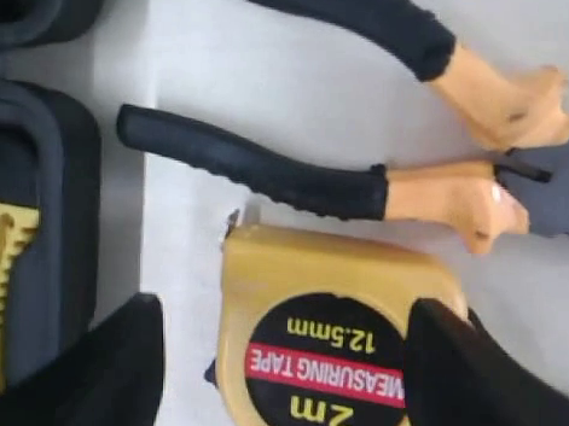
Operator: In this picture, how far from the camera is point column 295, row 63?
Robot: 0.148 m
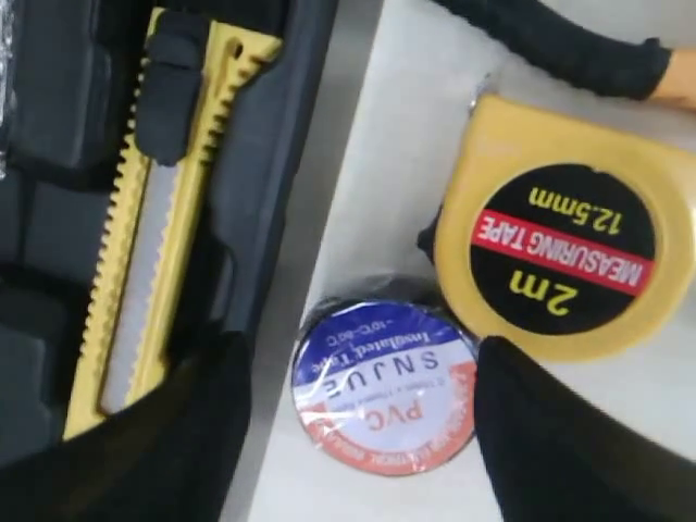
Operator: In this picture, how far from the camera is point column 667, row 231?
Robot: 0.118 m
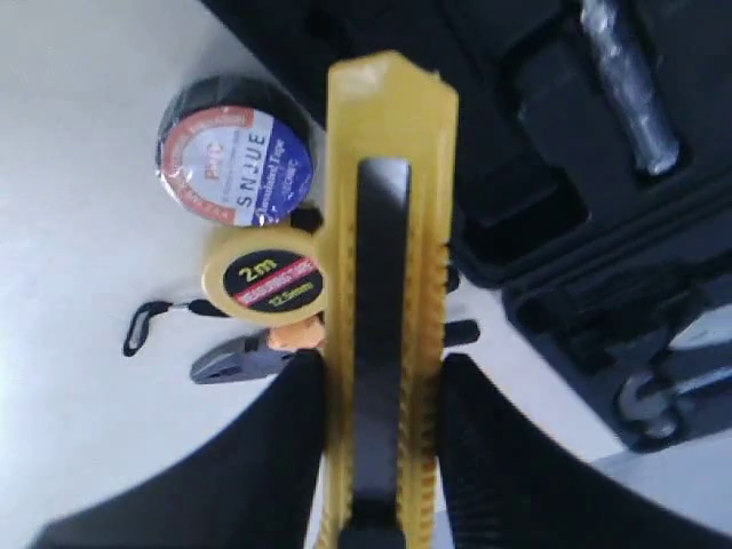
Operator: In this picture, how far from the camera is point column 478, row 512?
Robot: 0.082 m
